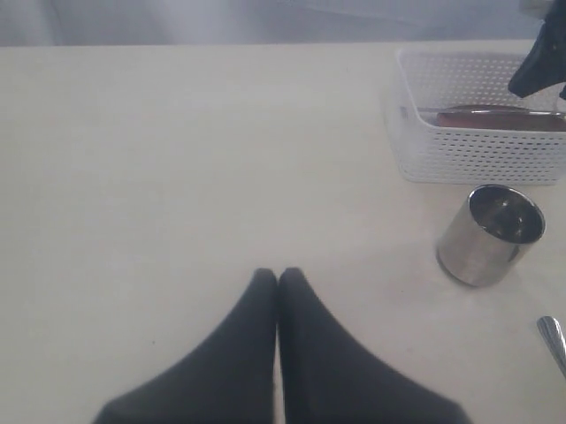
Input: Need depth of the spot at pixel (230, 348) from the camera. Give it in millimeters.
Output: 75
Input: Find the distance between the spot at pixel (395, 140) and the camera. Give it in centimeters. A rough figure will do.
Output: 53
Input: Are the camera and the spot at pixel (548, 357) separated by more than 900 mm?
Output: no
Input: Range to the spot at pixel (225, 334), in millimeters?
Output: 80
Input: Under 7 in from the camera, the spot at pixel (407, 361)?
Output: no
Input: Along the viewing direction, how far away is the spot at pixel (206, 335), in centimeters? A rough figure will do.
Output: 37
